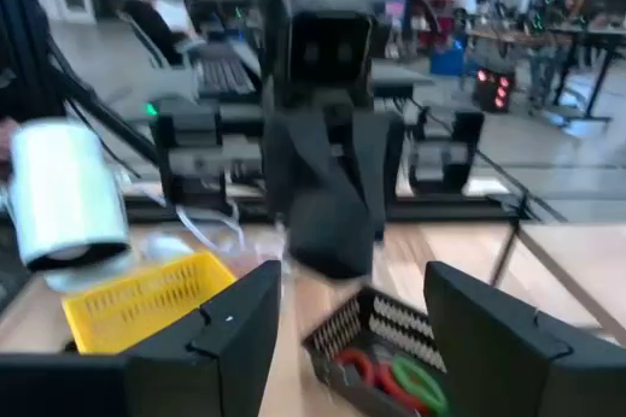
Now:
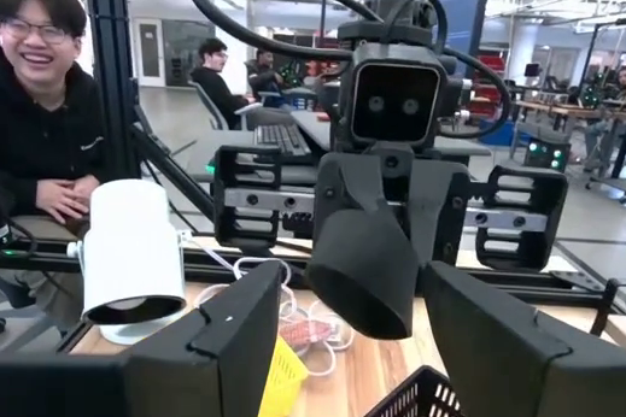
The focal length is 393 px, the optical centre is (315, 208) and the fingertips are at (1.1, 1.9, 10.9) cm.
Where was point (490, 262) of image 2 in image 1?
[420, 188]
